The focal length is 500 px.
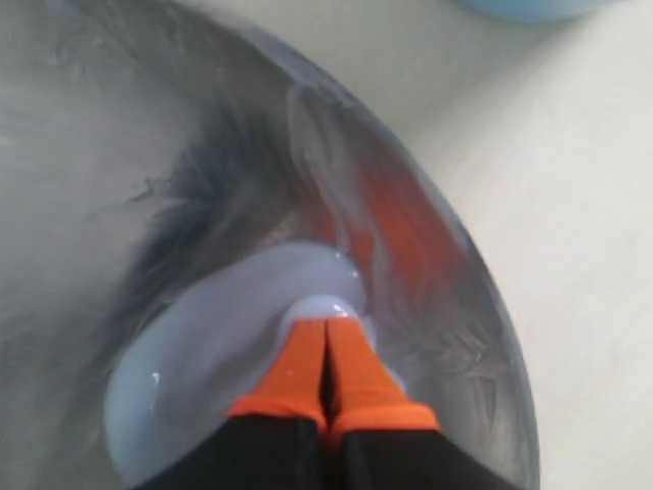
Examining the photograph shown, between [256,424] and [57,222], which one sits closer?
[256,424]

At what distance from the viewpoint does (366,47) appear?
11.5cm

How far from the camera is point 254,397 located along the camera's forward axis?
0.270 feet

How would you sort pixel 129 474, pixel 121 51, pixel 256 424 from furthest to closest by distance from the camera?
pixel 129 474
pixel 121 51
pixel 256 424

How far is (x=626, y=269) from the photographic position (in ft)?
0.467

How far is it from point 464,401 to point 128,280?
0.296 ft

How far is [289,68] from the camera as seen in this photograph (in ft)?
0.350

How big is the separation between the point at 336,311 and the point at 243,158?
43mm

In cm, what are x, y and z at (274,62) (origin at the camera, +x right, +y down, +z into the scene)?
(-1.1, -3.9, 10.6)

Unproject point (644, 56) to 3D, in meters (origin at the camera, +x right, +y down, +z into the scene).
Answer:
(0.082, -0.049, 0.130)

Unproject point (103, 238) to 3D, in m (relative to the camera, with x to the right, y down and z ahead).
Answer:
(-0.049, -0.001, 0.111)

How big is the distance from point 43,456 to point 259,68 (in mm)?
100

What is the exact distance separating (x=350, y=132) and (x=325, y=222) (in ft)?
0.072

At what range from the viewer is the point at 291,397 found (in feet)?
0.270

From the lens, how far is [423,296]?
5.05 inches

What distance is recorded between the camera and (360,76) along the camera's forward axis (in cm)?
11.6

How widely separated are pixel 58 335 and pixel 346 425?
73 mm

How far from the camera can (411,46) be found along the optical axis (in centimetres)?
11.7

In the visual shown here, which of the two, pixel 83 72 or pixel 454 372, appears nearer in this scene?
pixel 83 72

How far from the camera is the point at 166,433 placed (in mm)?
122

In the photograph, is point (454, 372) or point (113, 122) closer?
point (113, 122)

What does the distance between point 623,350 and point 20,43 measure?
16.8 centimetres

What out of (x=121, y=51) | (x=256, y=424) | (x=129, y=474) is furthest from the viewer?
(x=129, y=474)
